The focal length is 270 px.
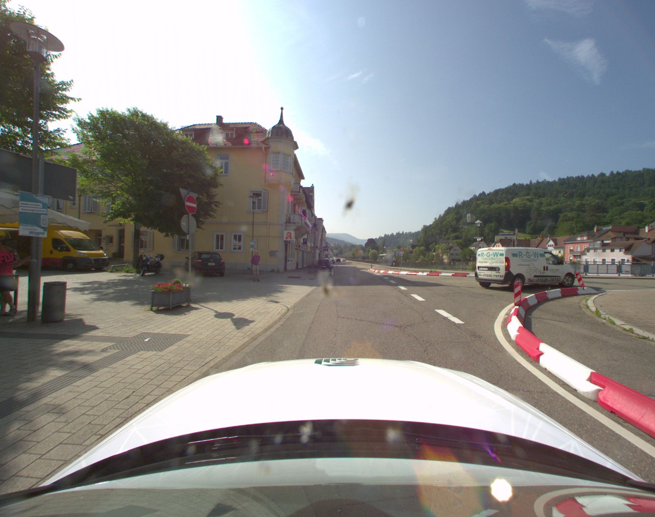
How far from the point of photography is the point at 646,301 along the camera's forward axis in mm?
7619

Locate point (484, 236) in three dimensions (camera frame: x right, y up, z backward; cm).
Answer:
(1336, 184, -2247)

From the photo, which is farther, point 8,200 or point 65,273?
point 65,273

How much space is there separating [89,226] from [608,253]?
107180mm

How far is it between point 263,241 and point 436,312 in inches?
701

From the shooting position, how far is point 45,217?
5.83 meters

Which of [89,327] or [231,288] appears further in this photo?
[231,288]

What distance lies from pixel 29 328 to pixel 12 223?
401cm

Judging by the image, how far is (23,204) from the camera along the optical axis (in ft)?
17.9

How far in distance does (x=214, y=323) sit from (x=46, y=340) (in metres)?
2.61

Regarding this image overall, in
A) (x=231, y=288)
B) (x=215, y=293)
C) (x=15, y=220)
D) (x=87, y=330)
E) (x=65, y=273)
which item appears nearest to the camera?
(x=87, y=330)

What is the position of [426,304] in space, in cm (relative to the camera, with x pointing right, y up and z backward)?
(310, -140, -832)

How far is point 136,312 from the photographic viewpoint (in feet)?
22.3

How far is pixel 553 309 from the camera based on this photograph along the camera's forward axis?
24.3 feet

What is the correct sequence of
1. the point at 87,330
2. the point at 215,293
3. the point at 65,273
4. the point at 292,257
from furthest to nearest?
1. the point at 292,257
2. the point at 65,273
3. the point at 215,293
4. the point at 87,330

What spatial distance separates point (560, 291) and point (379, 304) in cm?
687

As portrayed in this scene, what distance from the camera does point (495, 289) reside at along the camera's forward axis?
11.3 metres

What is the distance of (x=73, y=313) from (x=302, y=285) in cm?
926

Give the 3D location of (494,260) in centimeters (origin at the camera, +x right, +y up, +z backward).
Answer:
(706, -10, -1117)

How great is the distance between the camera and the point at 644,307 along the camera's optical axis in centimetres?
694

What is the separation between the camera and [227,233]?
23.0m

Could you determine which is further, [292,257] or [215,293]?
[292,257]

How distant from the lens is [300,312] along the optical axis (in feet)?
24.2
